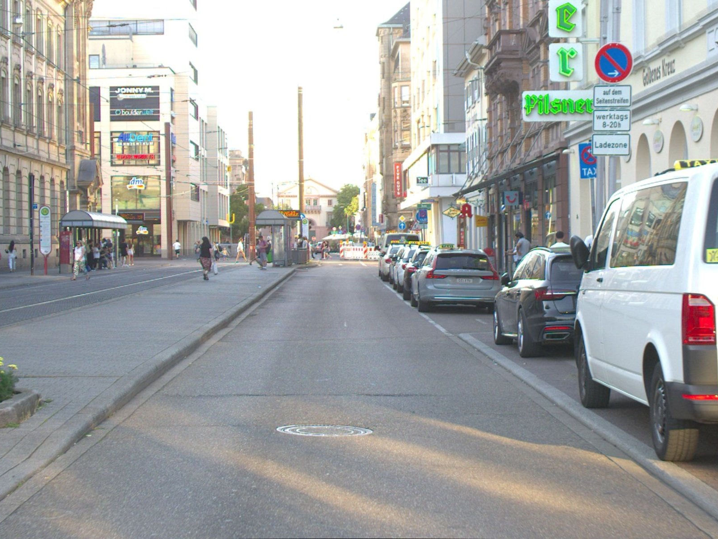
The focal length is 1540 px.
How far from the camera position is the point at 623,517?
827 cm

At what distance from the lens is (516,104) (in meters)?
62.9

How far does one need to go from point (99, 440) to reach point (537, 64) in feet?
146

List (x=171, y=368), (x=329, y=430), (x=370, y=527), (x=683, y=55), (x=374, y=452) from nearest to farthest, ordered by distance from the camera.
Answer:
1. (x=370, y=527)
2. (x=374, y=452)
3. (x=329, y=430)
4. (x=171, y=368)
5. (x=683, y=55)

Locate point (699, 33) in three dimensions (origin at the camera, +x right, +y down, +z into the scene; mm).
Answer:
(6676, -4596, 30172)

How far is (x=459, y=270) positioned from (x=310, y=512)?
84.6ft

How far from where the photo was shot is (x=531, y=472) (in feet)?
32.2

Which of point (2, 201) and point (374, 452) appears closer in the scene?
point (374, 452)

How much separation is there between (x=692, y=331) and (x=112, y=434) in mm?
4671

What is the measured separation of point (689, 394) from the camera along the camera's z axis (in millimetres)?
9466

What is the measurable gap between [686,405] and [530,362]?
8.59 m

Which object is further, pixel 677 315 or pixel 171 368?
pixel 171 368

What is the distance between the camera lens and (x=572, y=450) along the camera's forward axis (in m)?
10.9

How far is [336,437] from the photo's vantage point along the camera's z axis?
11.4m

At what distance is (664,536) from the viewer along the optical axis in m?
7.74

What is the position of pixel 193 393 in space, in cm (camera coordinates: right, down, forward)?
(-160, 119, 1486)

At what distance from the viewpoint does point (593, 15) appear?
40.1m

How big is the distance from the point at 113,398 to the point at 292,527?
231 inches

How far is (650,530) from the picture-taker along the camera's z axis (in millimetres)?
7972

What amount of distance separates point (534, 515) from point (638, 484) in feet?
4.15

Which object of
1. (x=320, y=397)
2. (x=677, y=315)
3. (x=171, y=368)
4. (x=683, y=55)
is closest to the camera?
(x=677, y=315)

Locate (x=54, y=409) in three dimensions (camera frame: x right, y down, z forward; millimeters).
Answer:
(-2483, 1135, 12553)
